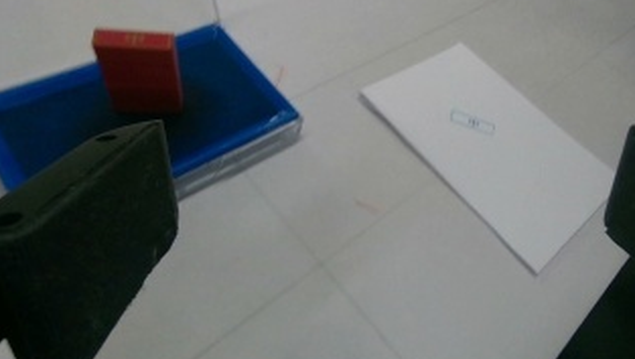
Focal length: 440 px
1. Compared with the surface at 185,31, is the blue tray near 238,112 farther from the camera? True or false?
false
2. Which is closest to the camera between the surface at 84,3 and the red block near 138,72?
red block near 138,72
